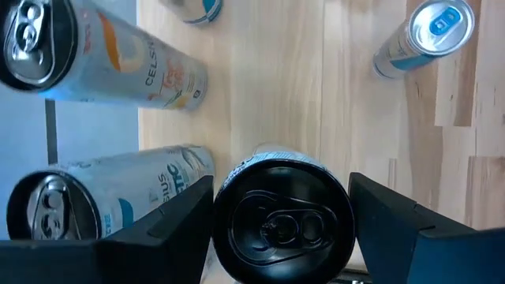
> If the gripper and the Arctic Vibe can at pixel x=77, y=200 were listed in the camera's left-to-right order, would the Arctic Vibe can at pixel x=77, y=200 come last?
no
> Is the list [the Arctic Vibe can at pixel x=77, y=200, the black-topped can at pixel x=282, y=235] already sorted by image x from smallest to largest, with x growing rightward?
yes
